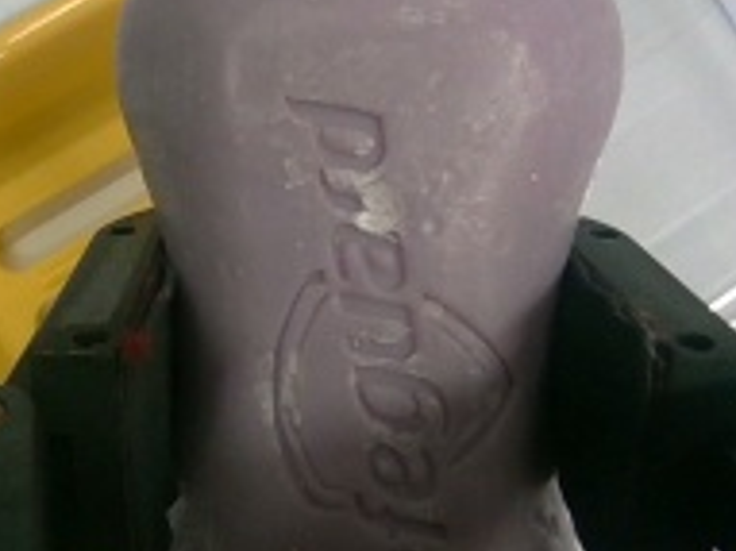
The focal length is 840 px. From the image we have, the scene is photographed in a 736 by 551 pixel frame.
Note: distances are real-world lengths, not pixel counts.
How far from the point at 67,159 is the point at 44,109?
0.040 ft

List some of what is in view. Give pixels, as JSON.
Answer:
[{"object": "clear plastic lid", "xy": [710, 117]}]

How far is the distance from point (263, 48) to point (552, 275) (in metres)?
0.037

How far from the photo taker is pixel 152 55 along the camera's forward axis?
0.257ft

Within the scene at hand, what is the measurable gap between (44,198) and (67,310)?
95mm

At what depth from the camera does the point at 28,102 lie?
0.149 meters

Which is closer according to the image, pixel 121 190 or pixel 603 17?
pixel 603 17

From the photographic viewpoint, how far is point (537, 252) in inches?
3.33

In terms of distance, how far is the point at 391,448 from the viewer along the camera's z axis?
8.1cm

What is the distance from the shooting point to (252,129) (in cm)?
7.7

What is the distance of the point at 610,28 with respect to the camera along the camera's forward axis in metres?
0.085

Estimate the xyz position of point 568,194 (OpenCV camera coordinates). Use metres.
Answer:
(0.020, -0.008, 0.086)

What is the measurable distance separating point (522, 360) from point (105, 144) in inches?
4.35

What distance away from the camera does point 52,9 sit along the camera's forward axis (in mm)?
135

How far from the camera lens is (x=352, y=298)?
8.0 centimetres

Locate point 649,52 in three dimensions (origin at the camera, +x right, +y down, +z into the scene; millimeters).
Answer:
(62, -50, 193)

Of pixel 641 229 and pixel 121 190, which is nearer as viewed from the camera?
pixel 121 190
